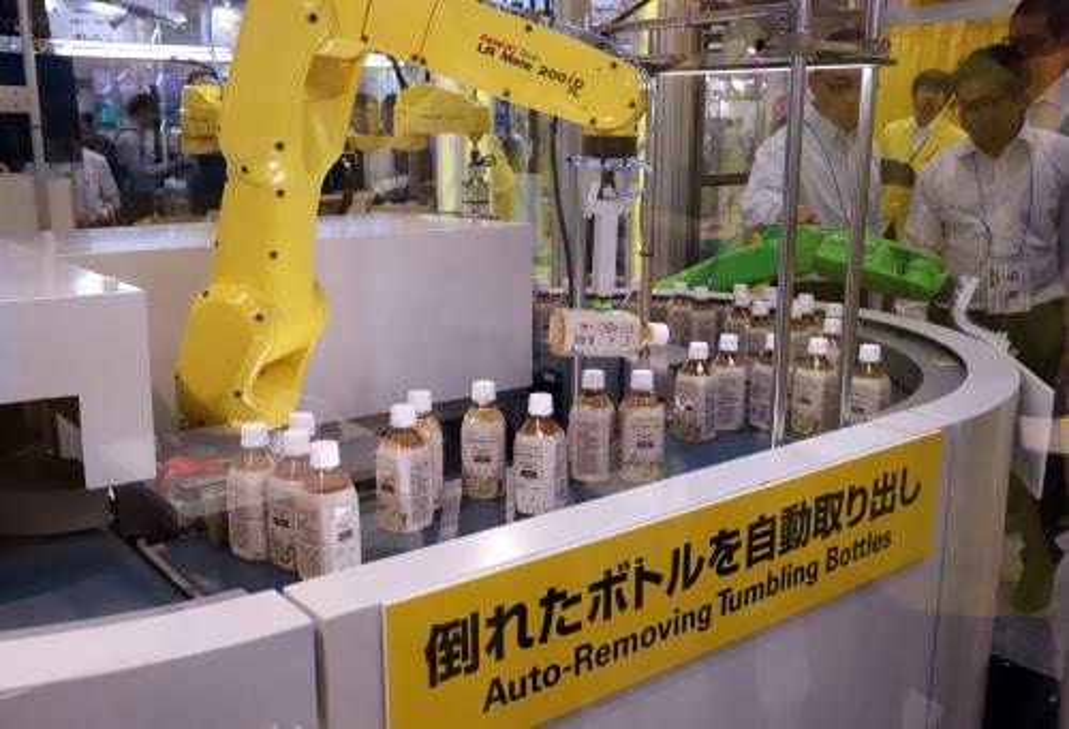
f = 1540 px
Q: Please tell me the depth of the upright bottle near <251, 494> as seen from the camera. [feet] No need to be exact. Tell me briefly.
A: Around 6 ft.
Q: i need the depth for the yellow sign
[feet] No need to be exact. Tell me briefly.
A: Roughly 5 ft from the viewpoint.
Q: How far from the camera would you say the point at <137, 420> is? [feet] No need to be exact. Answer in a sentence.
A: It's 6 ft away.
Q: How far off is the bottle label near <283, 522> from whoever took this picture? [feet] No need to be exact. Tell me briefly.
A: 6 ft from the camera.
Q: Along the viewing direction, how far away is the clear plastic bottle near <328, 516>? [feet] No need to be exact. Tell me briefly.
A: Maybe 6 ft.
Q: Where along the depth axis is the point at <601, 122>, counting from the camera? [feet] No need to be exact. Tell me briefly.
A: Approximately 6 ft.
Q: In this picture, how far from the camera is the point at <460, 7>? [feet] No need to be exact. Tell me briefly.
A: 6 ft, roughly.
